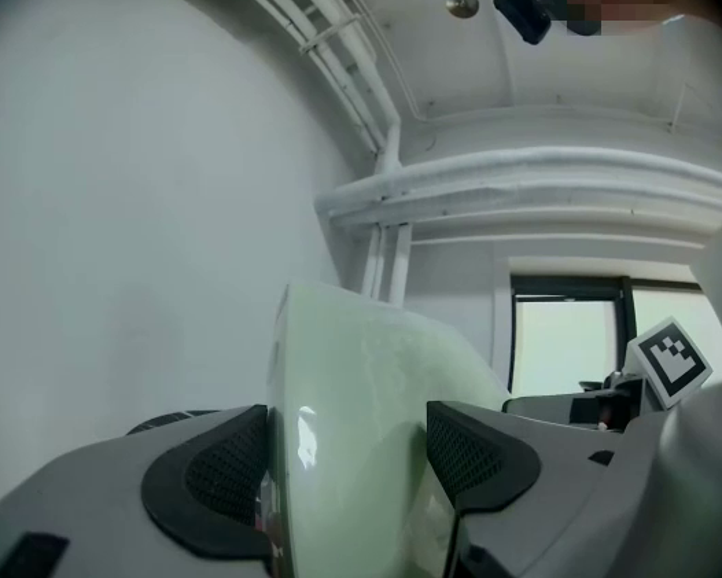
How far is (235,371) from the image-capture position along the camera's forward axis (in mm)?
797

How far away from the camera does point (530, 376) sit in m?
1.054

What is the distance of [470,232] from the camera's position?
1261 millimetres

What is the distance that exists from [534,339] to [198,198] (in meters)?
1.956

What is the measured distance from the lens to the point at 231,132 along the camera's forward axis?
75.0 cm

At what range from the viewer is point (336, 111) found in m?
1.460

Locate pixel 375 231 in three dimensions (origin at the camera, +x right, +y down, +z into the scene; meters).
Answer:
(0.097, -0.382, 1.358)

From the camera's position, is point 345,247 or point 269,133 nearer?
point 269,133

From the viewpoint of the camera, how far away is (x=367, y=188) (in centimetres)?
109.0

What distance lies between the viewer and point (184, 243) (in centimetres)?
62.4

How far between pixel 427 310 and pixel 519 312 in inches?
25.56

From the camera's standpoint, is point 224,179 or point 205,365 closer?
point 205,365

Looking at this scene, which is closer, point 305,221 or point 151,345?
point 151,345

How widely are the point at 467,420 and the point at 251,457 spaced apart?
83mm

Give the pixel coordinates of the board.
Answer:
[353, 463]

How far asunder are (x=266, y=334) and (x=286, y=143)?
1097 mm

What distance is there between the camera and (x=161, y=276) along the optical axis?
54.9 cm

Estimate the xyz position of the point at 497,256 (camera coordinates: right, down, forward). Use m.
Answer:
(0.817, -0.205, 1.138)
